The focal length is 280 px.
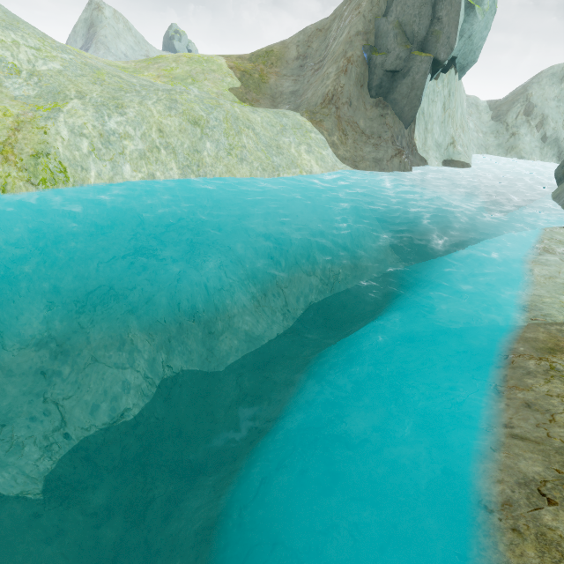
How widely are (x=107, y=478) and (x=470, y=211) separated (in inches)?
1275

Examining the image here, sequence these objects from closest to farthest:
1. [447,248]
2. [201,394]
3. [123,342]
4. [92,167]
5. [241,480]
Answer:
1. [241,480]
2. [123,342]
3. [201,394]
4. [92,167]
5. [447,248]

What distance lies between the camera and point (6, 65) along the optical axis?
46.3 ft

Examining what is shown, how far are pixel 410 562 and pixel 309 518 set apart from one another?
6.10ft

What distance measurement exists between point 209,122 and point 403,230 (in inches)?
674

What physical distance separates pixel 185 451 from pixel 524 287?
46.2 feet

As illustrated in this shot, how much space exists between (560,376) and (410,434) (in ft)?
10.3

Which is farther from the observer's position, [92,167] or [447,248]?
[447,248]

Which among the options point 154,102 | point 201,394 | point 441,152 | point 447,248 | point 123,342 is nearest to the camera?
point 123,342

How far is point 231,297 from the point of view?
44.8 ft

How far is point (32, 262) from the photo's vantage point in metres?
11.3

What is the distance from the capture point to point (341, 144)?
23.4m

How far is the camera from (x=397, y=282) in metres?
16.8

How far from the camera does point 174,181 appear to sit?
51.3ft

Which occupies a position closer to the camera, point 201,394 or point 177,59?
point 201,394

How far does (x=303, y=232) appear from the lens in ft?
57.1

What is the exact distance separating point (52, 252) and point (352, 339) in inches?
499

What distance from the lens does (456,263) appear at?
13.2 meters

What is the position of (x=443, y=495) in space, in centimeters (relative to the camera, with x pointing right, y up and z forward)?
(257, -340, 448)

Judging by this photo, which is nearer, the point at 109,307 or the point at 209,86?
the point at 109,307

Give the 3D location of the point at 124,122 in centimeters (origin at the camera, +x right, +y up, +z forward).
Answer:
(-829, 839, 1487)

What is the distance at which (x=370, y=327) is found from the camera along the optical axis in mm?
10133

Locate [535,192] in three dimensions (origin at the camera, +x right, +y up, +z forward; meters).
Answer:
(36.47, 12.88, 40.59)
